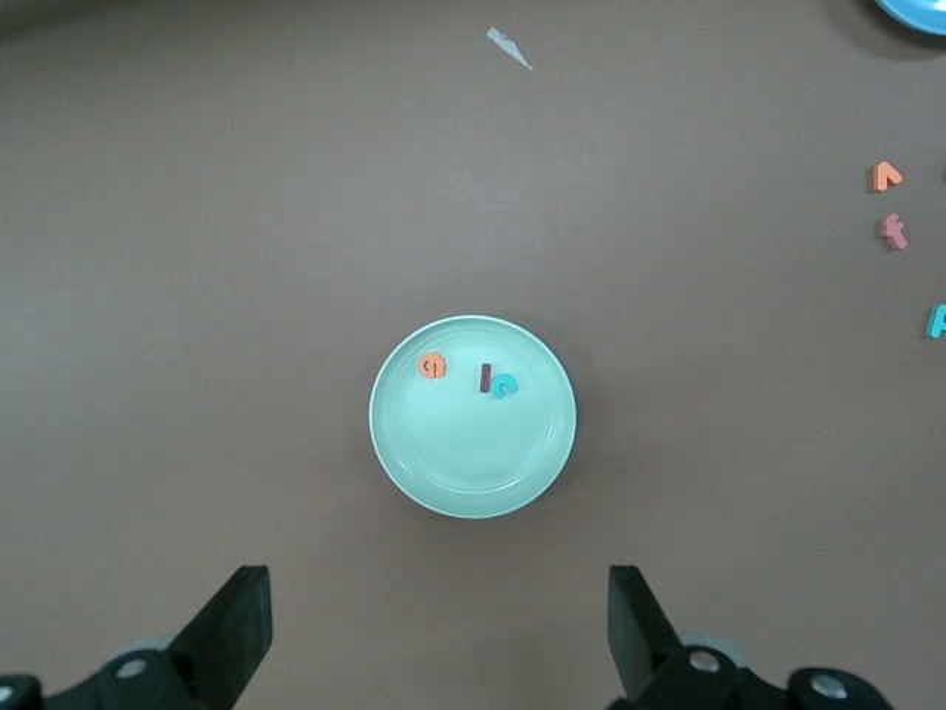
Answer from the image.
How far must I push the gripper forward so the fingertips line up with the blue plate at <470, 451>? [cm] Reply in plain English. Moving straight along its axis, the tool tip reaches the level of the blue plate at <470, 451> after 39.9 cm.
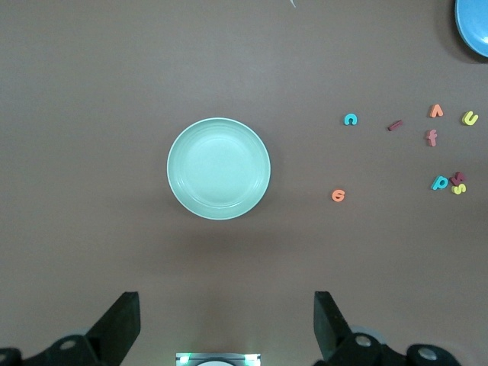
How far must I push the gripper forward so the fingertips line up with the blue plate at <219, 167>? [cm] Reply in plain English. Moving straight along its axis, the tool tip reaches the level of the blue plate at <219, 167> after 42.5 cm.
